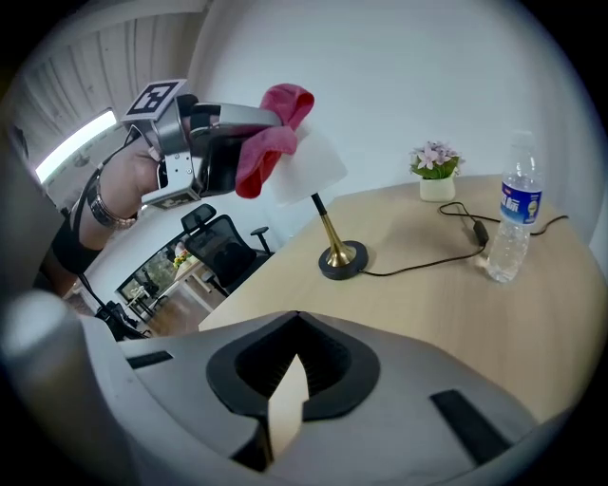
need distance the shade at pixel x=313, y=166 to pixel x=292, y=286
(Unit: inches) 12.5
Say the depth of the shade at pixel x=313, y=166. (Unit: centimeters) 21.9
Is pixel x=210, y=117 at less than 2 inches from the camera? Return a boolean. False
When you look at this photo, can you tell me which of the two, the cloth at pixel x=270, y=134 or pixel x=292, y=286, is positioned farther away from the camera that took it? pixel x=292, y=286
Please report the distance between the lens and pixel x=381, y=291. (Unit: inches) 10.1
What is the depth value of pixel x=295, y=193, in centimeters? 23.7
